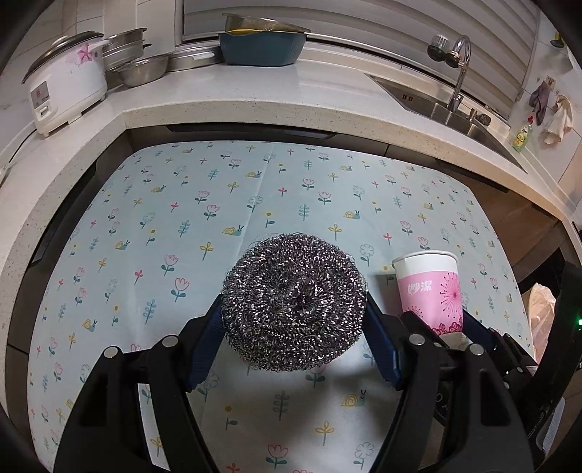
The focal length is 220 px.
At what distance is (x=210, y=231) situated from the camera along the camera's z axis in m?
0.225

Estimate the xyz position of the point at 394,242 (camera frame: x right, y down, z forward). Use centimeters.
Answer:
(11.6, 0.7, 23.7)

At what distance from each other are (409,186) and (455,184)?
0.492 feet

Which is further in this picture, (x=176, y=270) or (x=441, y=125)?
(x=441, y=125)

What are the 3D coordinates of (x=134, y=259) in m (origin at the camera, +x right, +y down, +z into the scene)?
(-0.166, 0.025, 0.193)

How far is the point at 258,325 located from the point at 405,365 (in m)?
0.065

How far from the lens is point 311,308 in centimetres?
10.0

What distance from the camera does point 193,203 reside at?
0.247 metres

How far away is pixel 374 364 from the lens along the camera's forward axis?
0.154 meters

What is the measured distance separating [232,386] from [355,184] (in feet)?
0.901

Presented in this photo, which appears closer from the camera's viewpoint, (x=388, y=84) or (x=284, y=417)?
(x=284, y=417)

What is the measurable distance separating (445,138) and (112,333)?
561 mm

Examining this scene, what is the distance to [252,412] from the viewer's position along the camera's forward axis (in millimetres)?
126

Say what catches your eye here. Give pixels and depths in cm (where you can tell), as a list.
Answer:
- flowered tablecloth (204,204): 24.8 cm
- stone counter (255,95): 31.0 cm
- rice cooker (66,87)
- sink (447,106): 62.0 cm
- blue basin (262,47): 43.3 cm
- plastic bag (542,309)

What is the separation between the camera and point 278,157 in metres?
0.316

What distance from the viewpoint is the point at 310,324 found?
3.79 inches

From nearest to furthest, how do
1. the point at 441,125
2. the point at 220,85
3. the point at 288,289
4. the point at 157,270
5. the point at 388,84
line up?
the point at 288,289 → the point at 157,270 → the point at 220,85 → the point at 441,125 → the point at 388,84

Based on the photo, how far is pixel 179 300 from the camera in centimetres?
17.5
